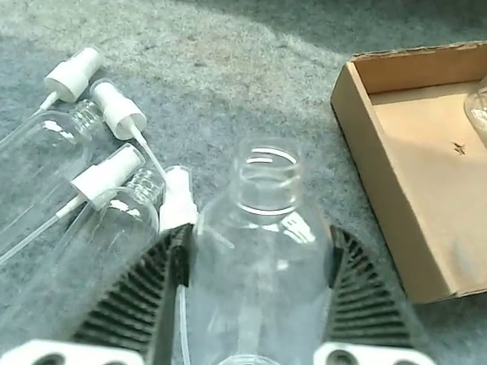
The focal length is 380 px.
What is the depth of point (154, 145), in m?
0.26
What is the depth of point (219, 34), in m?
0.31
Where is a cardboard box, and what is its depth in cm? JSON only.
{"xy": [403, 188], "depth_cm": 21.4}
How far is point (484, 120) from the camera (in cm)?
29.2
